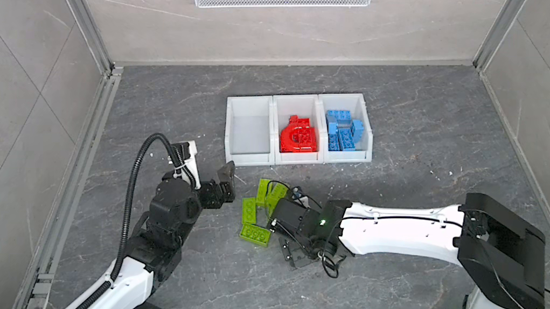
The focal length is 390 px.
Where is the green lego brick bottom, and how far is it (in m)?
(253, 232), 0.872 m
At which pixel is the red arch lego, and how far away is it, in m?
(298, 135), 1.015 m
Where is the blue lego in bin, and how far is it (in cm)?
(334, 141), 102.1 cm
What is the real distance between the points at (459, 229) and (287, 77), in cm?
78.4
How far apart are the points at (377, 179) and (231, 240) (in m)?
0.39
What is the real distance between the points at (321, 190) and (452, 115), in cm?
45.5
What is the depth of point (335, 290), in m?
0.82
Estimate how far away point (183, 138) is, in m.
1.06
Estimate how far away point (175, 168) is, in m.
0.70
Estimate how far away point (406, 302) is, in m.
0.80
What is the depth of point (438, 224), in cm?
49.6
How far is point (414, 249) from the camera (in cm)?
52.6
